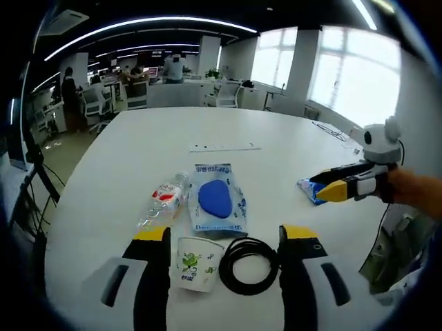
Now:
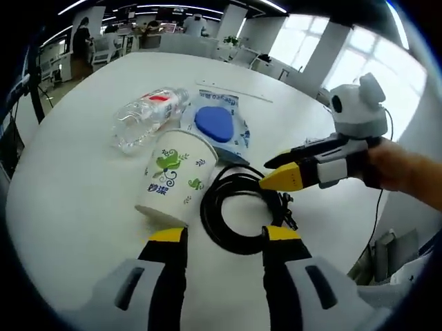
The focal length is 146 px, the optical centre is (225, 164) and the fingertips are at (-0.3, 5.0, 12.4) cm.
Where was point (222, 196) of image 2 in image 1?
[232, 260]
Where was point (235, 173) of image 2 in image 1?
[241, 242]
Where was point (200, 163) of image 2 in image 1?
[211, 257]
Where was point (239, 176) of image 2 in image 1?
[244, 243]
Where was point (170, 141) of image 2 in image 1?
[187, 245]
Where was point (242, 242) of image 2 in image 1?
[251, 287]
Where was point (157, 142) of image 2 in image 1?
[178, 244]
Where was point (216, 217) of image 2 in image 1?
[229, 277]
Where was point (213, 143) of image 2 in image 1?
[217, 223]
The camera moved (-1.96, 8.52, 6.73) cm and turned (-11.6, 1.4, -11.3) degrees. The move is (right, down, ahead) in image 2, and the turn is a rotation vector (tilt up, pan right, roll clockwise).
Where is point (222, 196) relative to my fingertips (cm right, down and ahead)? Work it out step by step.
Same point in image 1: (232, 260)
Lens distortion: too large to triangulate
Estimated depth ≈ 17.4 cm
Right of the camera = (x - centre x) * depth / focal length = (222 - 225) * 17.4 / 146 = -0.4 cm
Down from the camera = (y - centre y) * depth / focal length = (196 - 164) * 17.4 / 146 = 3.8 cm
Offset = (right, down, depth) - fingertips = (-0.4, 3.8, 17.4) - (-0.3, 5.0, 12.4) = (-0.1, -1.2, 5.0) cm
Between the fingers? no
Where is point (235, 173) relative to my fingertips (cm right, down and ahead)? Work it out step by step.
Same point in image 1: (241, 242)
Lens distortion: too large to triangulate
Estimated depth ≈ 19.8 cm
Right of the camera ≈ 1.5 cm
Down from the camera ≈ 1.3 cm
Offset = (right, down, depth) - fingertips = (1.5, 1.3, 19.8) - (-0.3, 5.0, 12.4) = (1.8, -3.7, 7.4) cm
Between the fingers? no
